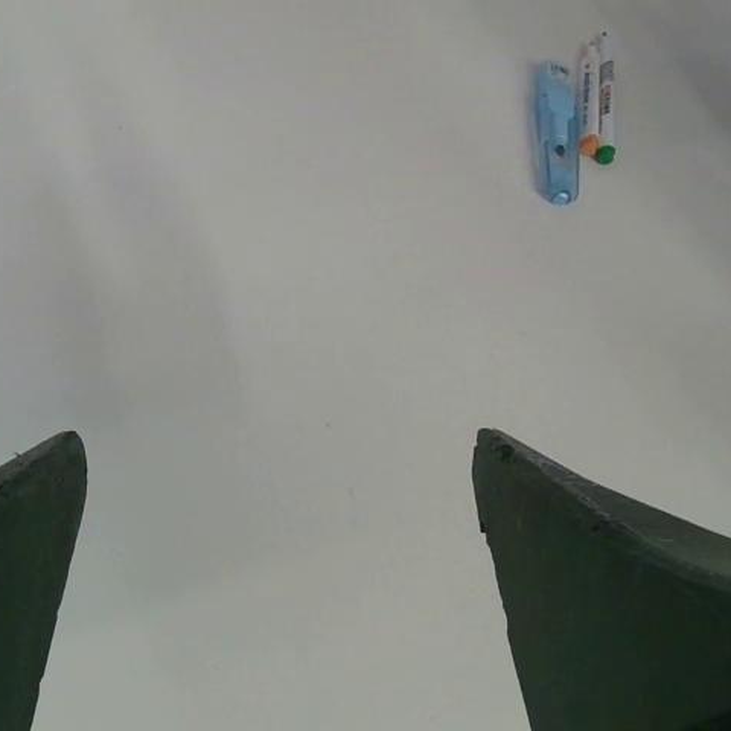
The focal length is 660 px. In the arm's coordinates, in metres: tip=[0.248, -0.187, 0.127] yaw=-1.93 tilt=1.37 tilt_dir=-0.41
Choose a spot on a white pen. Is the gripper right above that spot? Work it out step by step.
White pen: pixel (603, 159)
Where the gripper would land: (205, 552)
Gap right in the image ≈ 0.235 m
Gap up in the image ≈ 0.250 m
Image right, in the arm's axes = (cos(yaw), sin(yaw)) = (cos(-1.93), sin(-1.93)) = (-0.352, -0.936)
Image up, in the arm's axes = (-sin(yaw), cos(yaw)) = (0.936, -0.352)
Move = gap right * image right + gap up * image up = 0.235 * (-0.352, -0.936) + 0.250 * (0.936, -0.352) = (0.151, -0.308) m
Target = tip + move = (0.248, -0.187) + (0.151, -0.308) = (0.399, -0.495) m
Distance to move = sqrt(0.151^2 + (-0.308)^2) = 0.343 m
Lined up (within 0.02 m)? 0.343 >= 0.02, so no
